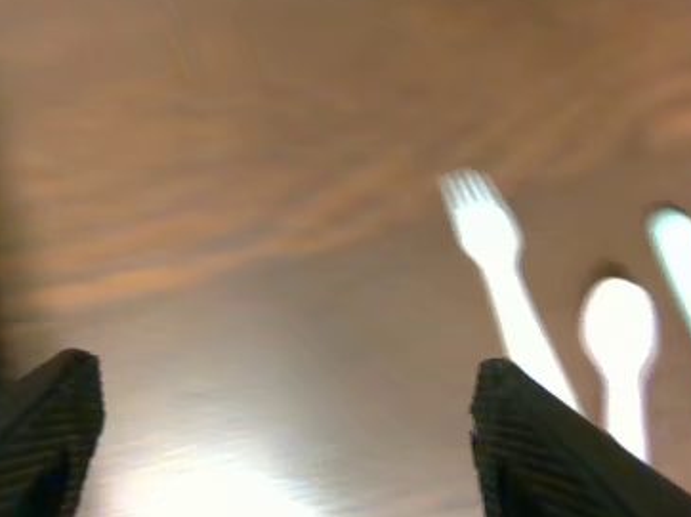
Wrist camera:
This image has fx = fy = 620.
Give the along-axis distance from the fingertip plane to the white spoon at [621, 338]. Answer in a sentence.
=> Ignoring sideways offset, the white spoon at [621, 338] is ahead of the fingertips along the approach axis by 209 mm.
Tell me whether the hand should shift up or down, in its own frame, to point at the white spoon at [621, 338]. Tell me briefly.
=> It's down.
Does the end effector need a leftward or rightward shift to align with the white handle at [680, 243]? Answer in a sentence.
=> Relative to the end effector, the white handle at [680, 243] falls on the right.
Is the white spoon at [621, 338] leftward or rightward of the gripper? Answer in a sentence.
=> In this image, the white spoon at [621, 338] sits on the gripper's right.
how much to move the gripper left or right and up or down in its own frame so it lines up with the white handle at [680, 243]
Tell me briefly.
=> It's 225 mm to the right and 110 mm down.
